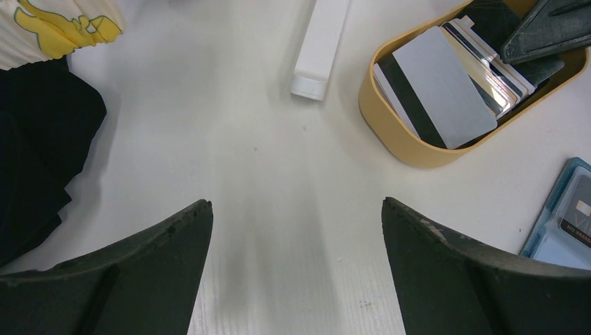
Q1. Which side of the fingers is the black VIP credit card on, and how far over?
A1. 0.209 m to the right

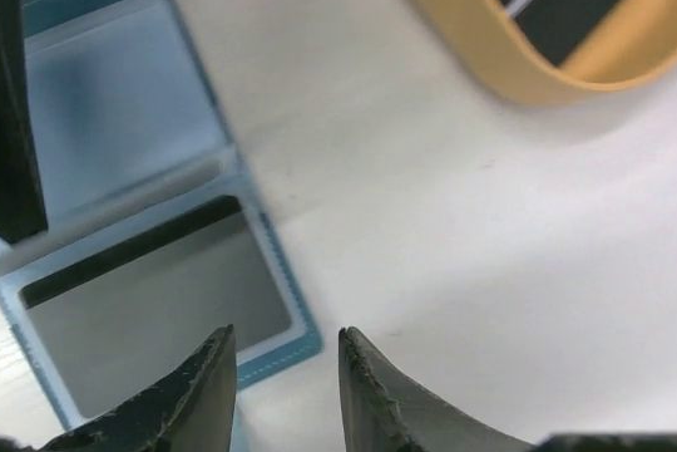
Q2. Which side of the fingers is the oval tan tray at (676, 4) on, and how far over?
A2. 0.143 m to the right

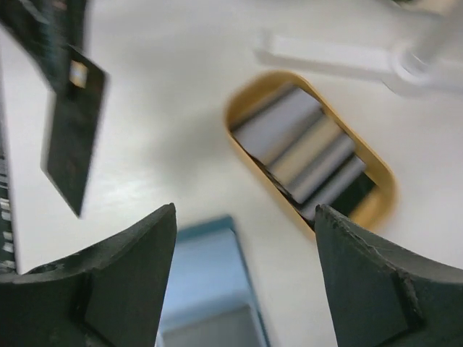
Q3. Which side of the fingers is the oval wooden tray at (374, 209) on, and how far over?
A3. 0.131 m to the right

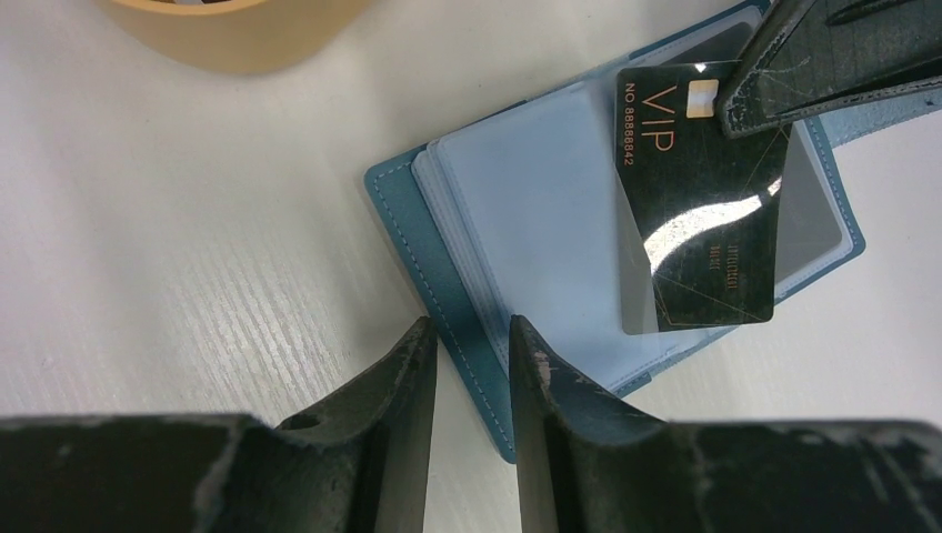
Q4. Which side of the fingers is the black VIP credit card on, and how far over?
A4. 0.075 m to the right

